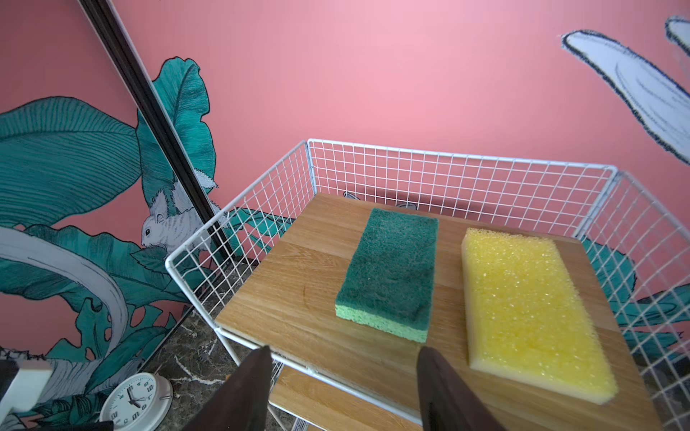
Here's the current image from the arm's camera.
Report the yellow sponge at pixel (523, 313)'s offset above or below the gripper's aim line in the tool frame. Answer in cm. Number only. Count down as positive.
3.6
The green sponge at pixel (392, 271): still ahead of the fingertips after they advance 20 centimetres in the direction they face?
no
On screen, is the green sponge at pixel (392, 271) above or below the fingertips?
above
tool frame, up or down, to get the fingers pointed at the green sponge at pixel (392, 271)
down
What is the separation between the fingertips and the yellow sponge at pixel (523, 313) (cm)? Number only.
13.9
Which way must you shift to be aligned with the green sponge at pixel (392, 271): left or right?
right
